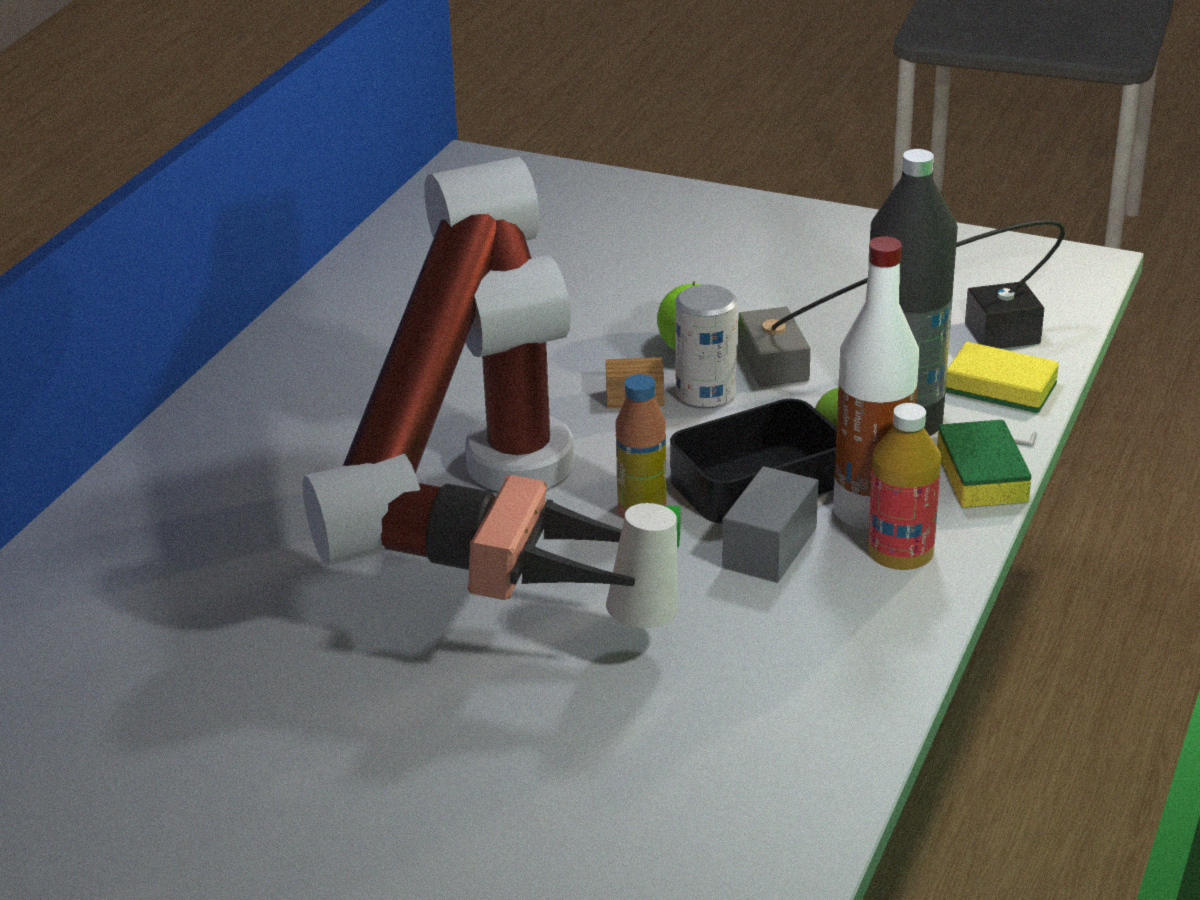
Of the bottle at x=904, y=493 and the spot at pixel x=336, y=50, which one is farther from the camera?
The spot at pixel x=336, y=50.

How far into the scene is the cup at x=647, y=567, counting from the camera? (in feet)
Approximately 6.3 feet.

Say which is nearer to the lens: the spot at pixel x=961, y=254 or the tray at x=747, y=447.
The tray at x=747, y=447.

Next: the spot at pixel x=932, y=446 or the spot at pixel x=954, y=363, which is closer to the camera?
The spot at pixel x=932, y=446.

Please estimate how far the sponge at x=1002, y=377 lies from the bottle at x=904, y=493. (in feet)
Approximately 1.1 feet.

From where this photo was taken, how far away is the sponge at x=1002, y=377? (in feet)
Approximately 7.6 feet.

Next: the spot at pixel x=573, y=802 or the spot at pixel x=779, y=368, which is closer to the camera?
The spot at pixel x=573, y=802.

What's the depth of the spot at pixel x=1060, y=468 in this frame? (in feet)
Approximately 11.2 feet.

